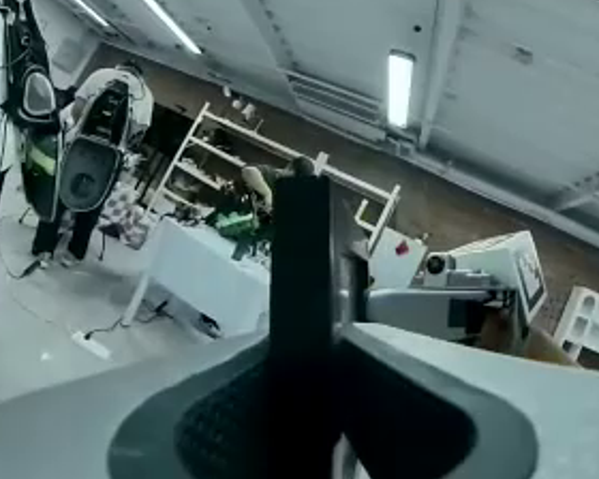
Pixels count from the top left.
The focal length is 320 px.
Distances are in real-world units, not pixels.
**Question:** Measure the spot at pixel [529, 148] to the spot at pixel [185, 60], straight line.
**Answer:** 5.14 metres.

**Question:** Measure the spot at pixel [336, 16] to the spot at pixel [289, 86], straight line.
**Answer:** 1.60 metres.

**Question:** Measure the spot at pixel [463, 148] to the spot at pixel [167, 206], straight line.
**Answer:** 4.20 metres.

